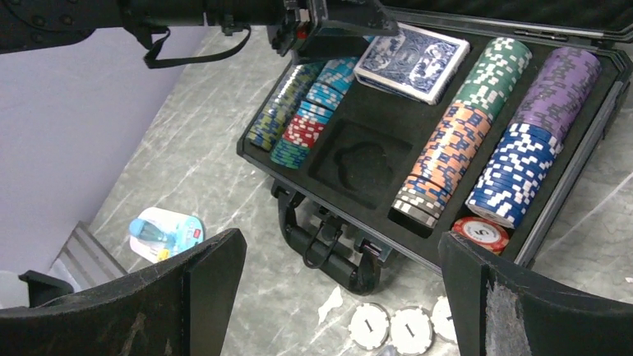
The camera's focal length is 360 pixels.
Query: Which of the two, the case handle at x=329, y=247 or the red chip at x=481, y=233, is closer to the fingers of the gripper?
Result: the red chip
